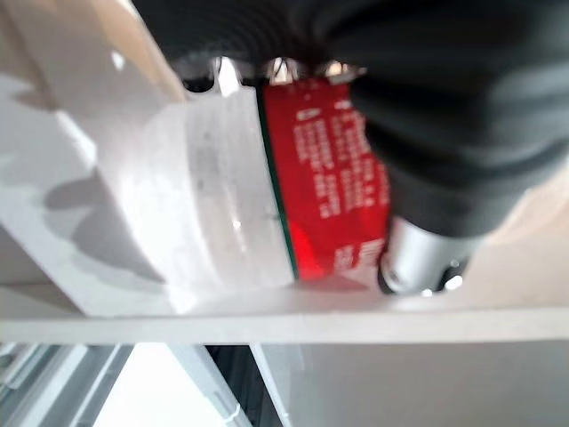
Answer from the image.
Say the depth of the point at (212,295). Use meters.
0.117
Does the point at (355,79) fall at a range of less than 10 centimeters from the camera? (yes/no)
yes
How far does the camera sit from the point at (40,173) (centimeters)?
9.3
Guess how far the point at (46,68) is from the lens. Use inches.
3.2
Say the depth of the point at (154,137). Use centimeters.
9.2
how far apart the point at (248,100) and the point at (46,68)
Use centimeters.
6.0
